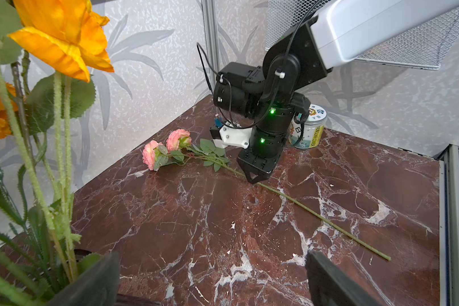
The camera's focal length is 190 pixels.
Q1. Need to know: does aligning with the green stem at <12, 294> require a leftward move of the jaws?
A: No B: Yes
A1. B

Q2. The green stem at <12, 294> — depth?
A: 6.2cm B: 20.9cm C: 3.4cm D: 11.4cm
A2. D

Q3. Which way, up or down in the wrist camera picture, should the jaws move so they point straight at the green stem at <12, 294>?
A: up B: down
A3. B

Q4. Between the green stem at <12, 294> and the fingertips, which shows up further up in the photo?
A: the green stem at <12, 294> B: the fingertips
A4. B

